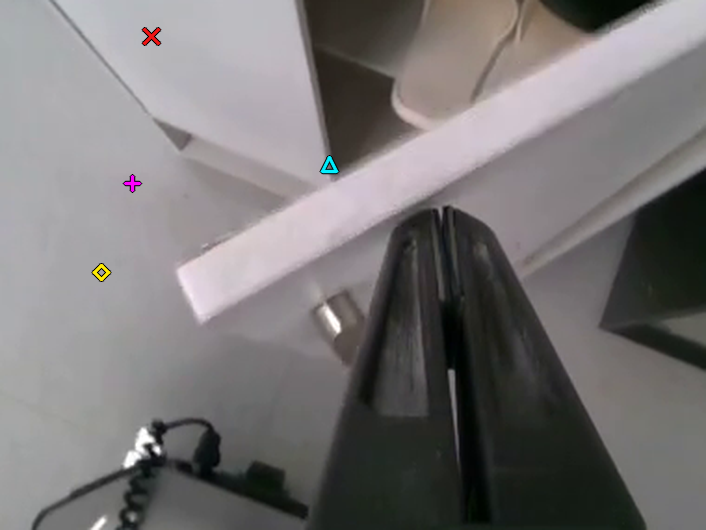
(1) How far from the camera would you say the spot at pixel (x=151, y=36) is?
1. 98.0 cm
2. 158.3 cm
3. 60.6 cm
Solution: 3
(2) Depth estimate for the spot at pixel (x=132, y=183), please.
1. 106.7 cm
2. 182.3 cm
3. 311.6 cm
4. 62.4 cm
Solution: 1
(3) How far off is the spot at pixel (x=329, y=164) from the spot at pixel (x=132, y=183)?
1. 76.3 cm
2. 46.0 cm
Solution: 2
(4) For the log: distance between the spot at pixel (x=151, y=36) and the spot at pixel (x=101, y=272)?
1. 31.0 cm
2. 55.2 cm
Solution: 2
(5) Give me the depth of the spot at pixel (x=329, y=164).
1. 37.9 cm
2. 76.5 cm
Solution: 2
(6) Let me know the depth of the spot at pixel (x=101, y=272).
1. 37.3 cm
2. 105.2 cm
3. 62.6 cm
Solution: 2
